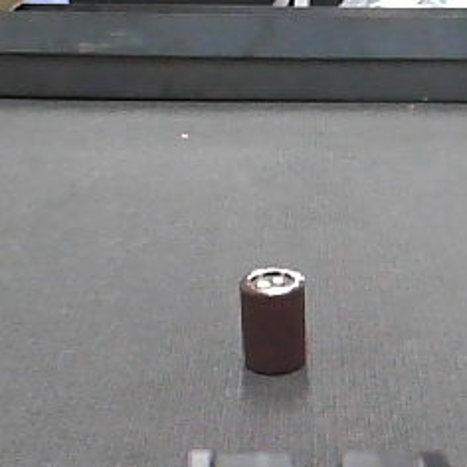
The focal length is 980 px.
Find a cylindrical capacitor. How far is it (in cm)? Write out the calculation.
Location: (272, 319)
Opposite edges: (273, 268), (273, 374)
Size in the image = 374 - 268 = 106 px
Physical size ~ 4.8 cm
Depth = focal length * physical size / size in the image = 980 * 4.8 / 106 = 44.4 cm
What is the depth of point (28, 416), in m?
0.413
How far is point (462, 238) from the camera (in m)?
0.593
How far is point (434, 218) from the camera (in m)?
0.624
